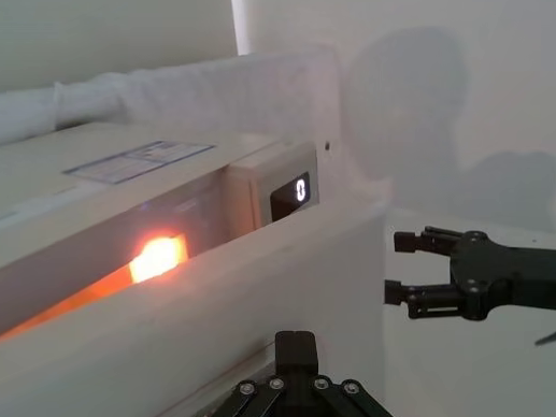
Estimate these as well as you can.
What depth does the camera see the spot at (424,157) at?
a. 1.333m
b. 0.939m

b

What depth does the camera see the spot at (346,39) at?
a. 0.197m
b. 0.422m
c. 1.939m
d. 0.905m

d

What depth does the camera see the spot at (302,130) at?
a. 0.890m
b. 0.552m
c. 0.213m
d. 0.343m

a

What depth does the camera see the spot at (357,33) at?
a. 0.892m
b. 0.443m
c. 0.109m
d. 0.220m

a

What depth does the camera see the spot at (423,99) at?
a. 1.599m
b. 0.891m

b

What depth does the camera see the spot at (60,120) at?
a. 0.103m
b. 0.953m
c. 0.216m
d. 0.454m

d

